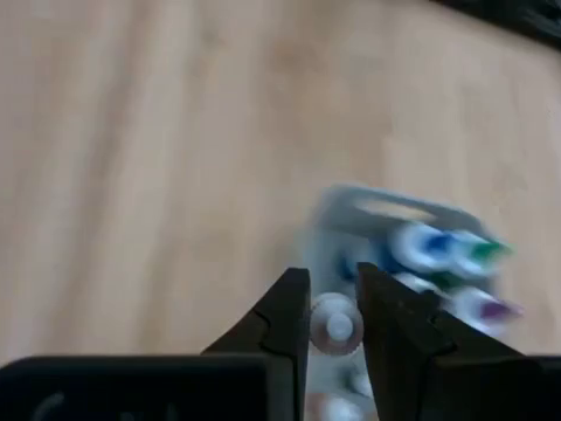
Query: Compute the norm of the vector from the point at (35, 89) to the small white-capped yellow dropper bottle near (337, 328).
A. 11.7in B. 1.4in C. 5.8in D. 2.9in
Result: A
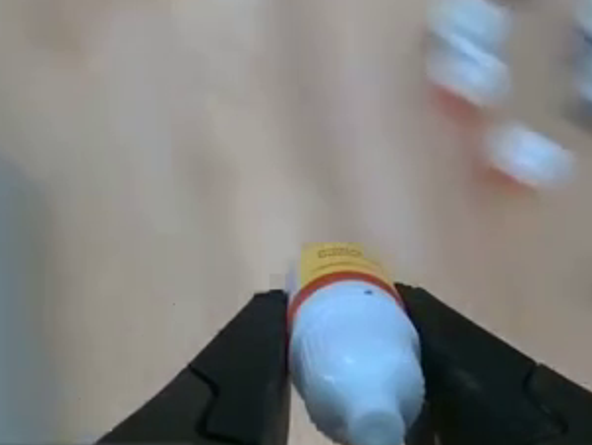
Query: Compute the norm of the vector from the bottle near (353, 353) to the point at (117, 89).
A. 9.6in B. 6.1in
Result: A
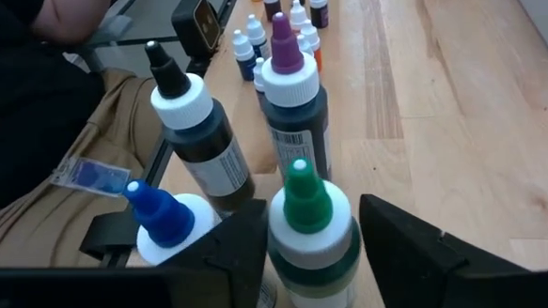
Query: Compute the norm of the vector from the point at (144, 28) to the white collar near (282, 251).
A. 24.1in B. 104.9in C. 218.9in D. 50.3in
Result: B
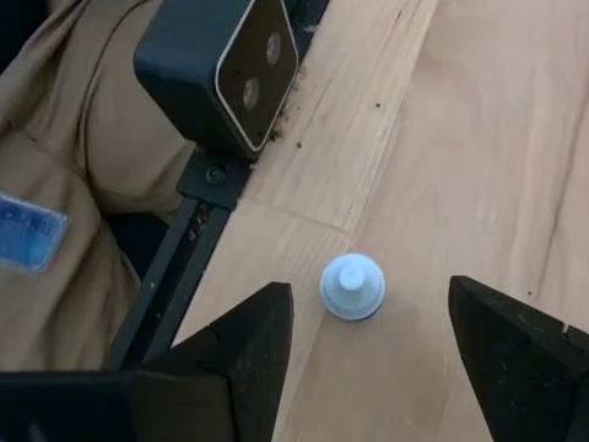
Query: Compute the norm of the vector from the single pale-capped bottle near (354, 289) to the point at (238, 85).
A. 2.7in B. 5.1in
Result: A
